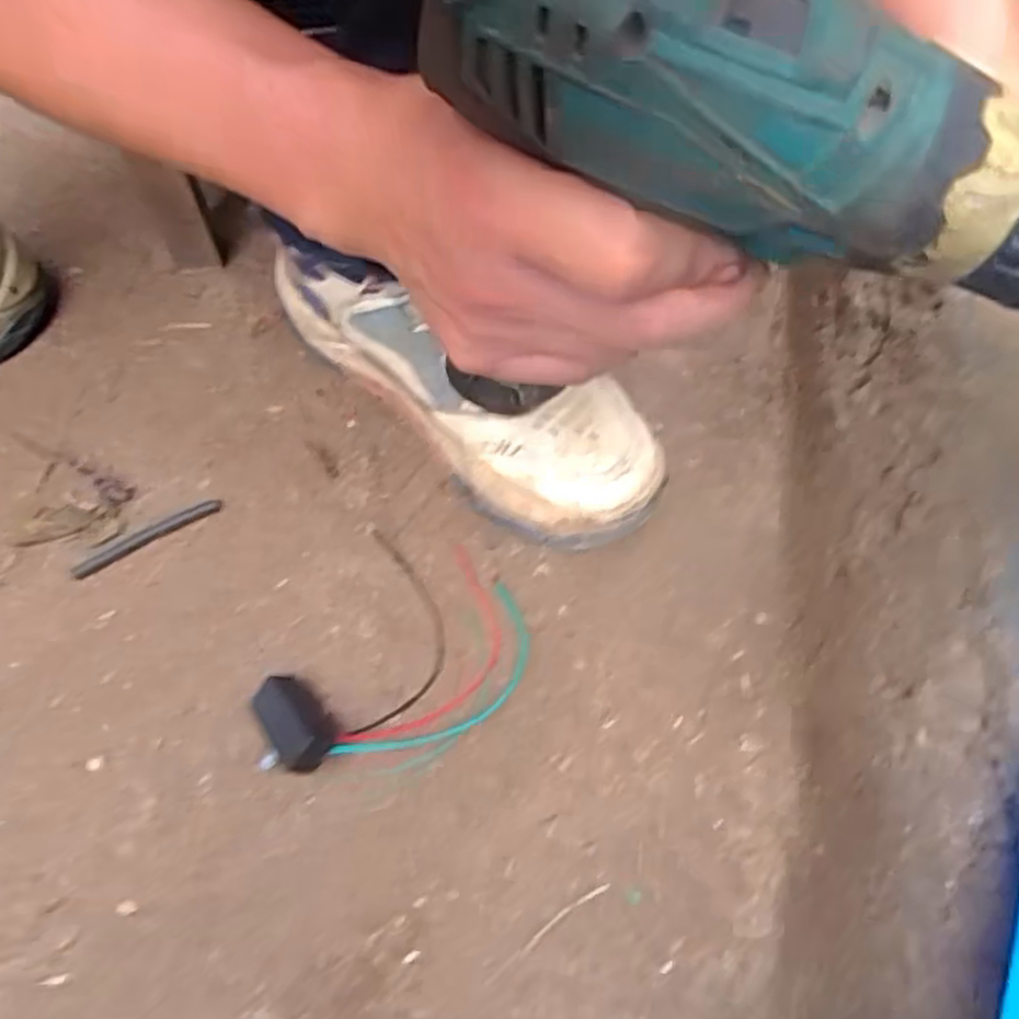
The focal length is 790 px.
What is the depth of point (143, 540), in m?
0.442
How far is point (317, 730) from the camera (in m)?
0.389
